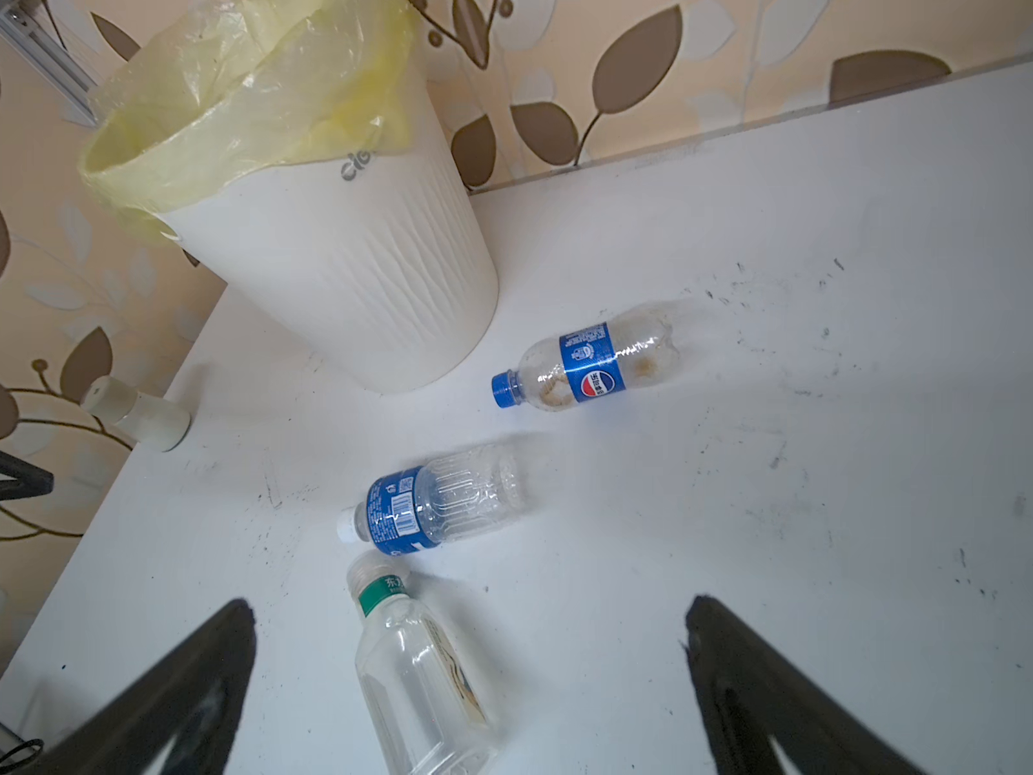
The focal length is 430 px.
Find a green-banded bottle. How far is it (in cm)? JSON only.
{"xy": [419, 670], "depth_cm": 28.5}
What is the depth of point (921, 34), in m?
0.413
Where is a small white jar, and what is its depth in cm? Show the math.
Pixel: (139, 412)
Edge pixels: (125, 436), (144, 393)
Apparent size = sqrt((144 - 125)^2 + (436 - 393)^2) = 47 px
Actual size ≈ 5.9 cm
Distance = focal length * actual size / apparent size = 430 * 5.9 / 47 = 54.0 cm
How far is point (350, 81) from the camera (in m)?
0.265
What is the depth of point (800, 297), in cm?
36.4
